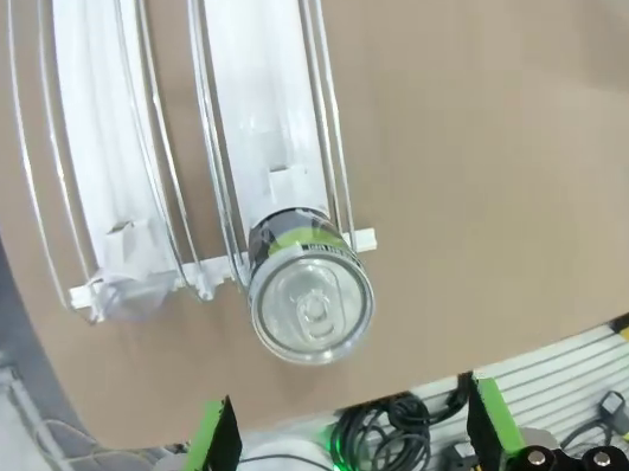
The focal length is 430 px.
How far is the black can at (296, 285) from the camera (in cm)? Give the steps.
True size ≈ 5.3 cm
Edge pixels: (248, 285), (370, 285)
Size in pixels = 370 − 248 = 122 px
Depth = focal length × true size / size in pixels = 430 × 5.3 / 122 = 18.7 cm
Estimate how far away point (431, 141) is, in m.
0.320
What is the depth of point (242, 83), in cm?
27.3
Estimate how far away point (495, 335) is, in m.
0.394
